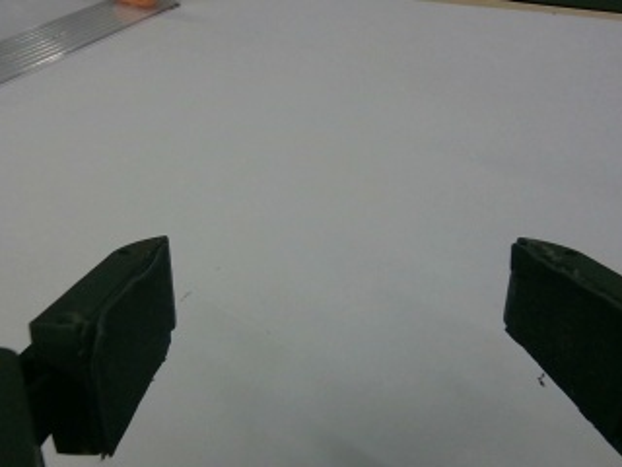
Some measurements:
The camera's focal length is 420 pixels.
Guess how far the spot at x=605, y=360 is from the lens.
0.072 metres
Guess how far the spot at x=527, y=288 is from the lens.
0.090 metres
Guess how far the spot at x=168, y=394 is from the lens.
0.154 metres
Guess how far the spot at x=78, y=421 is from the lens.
0.064 metres
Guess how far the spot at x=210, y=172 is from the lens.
0.244 metres
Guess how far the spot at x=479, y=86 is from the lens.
0.294 metres
